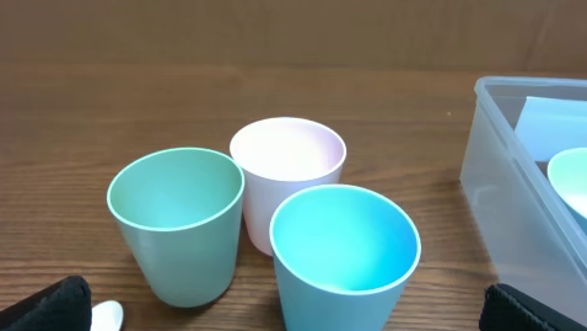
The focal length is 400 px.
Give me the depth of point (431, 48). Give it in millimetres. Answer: 577 mm.
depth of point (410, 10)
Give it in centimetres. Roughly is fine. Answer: 54 cm.
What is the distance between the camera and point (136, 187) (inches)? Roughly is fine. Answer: 10 in.
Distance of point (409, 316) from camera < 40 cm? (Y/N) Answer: Y.
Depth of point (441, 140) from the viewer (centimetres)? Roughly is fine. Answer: 44 cm.
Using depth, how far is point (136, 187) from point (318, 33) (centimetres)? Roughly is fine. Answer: 39 cm.
